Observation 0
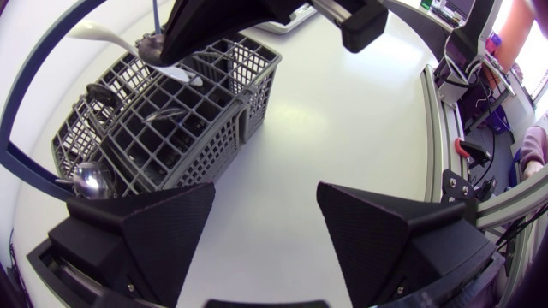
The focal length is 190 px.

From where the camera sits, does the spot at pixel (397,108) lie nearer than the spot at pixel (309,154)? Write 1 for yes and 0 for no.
0
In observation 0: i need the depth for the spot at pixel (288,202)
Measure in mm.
220
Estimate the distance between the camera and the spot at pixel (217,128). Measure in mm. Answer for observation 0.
153
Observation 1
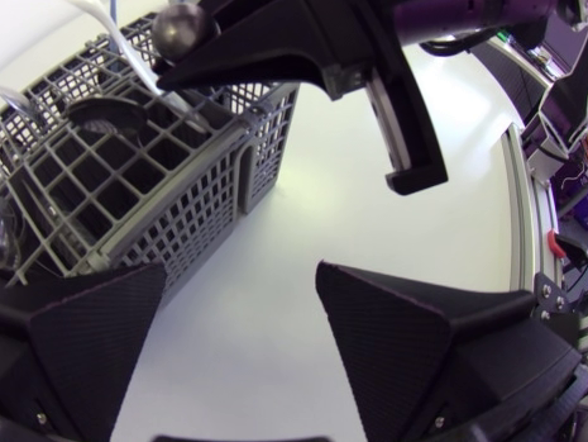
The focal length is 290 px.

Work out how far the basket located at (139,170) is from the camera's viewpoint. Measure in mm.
109
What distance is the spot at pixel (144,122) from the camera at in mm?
108
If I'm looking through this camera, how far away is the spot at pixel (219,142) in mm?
118
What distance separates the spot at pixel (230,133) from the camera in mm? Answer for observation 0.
182
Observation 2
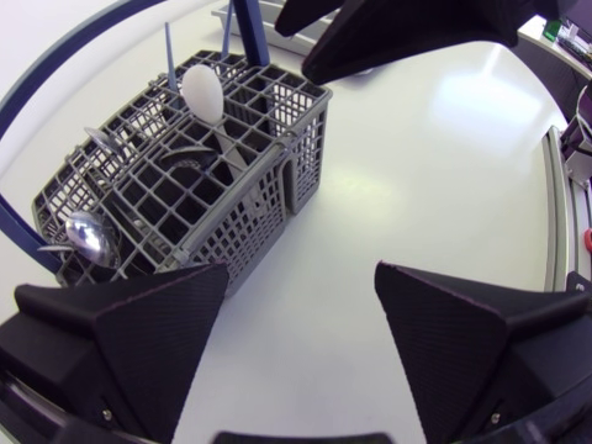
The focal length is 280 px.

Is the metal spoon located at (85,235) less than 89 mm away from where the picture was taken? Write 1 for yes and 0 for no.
0
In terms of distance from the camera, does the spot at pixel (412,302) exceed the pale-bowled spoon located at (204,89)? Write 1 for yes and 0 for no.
0
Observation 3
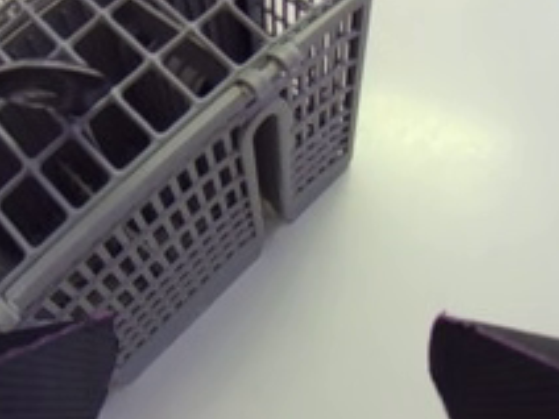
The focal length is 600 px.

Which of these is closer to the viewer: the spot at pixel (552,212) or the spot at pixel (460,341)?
spot at pixel (460,341)
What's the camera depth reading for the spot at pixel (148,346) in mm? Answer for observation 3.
230
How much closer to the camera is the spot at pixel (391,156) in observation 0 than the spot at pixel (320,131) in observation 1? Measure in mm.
51
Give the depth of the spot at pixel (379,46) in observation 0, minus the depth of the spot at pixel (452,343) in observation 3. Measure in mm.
282
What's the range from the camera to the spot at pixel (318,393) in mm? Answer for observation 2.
201
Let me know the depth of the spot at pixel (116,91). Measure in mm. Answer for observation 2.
400
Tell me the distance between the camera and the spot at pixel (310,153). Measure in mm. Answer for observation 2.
214
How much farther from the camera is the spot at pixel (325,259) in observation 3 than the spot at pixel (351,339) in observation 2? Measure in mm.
40
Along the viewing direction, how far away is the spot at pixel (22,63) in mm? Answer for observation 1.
278
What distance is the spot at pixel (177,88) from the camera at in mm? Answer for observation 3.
158
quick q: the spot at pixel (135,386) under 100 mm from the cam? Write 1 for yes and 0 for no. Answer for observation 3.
0
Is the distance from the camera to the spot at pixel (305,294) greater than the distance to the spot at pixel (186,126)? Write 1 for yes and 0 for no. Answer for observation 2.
1
